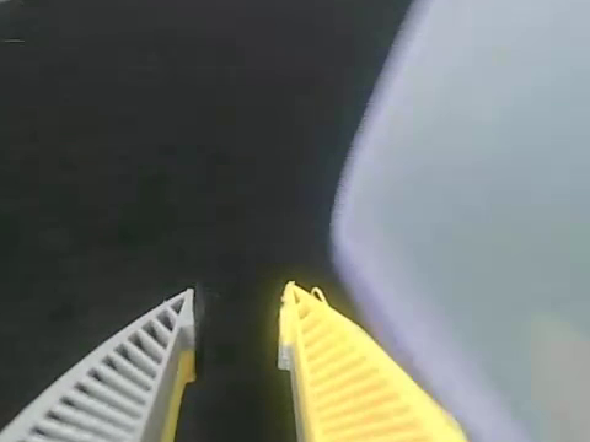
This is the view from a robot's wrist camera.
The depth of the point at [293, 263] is 9.2 inches.
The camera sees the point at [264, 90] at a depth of 11.7 inches.
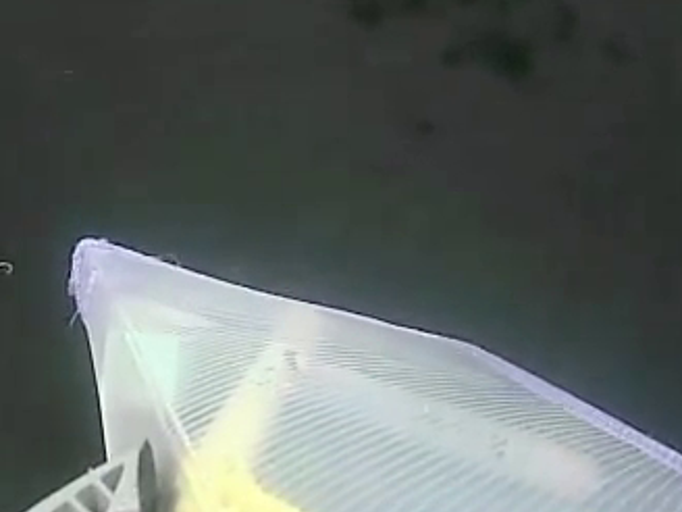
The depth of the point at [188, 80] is 14.6 inches.
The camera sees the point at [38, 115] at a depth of 13.9 inches.
